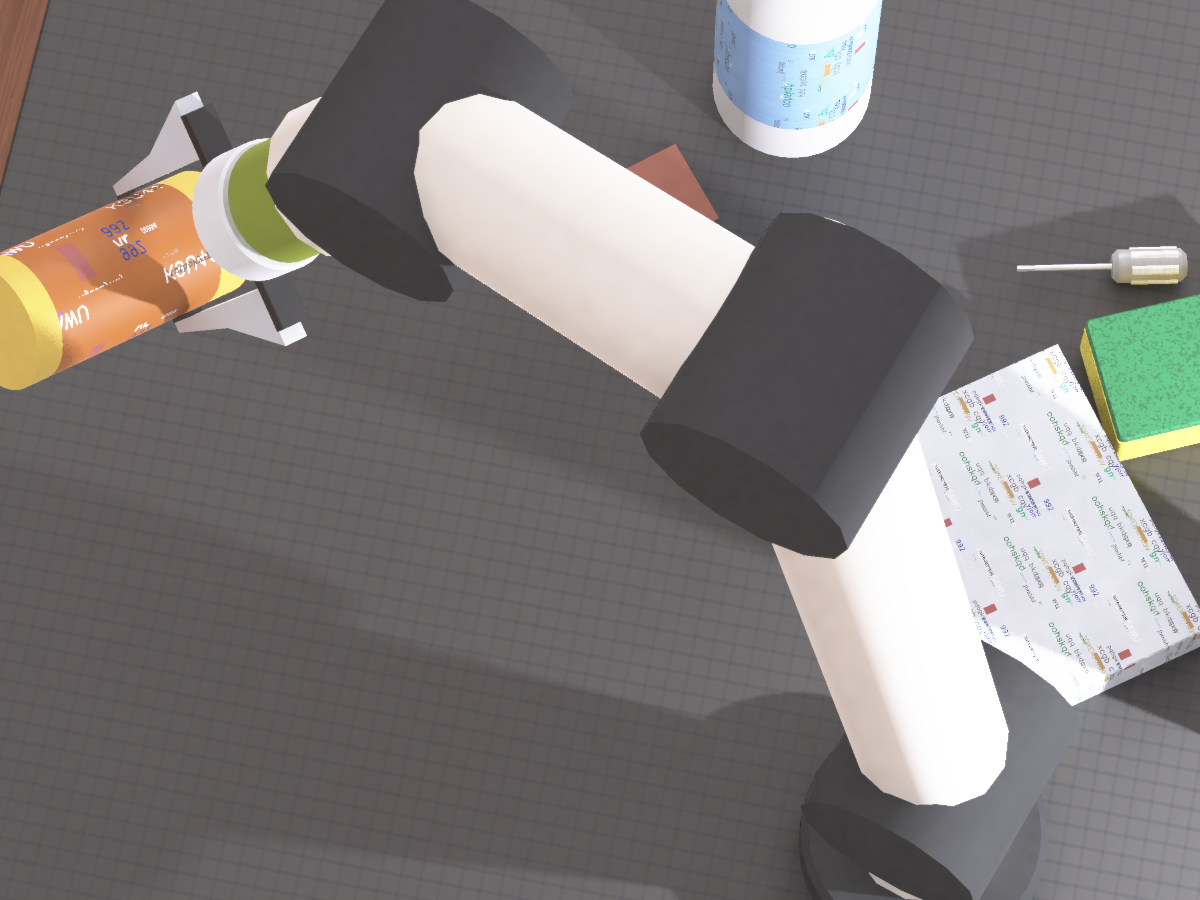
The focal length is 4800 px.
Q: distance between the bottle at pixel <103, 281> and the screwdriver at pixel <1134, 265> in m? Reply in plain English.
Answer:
Roughly 0.6 m.
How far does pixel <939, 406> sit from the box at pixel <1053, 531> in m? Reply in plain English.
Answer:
It's about 0.1 m.
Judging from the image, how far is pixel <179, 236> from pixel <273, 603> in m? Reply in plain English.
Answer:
It's about 0.3 m.
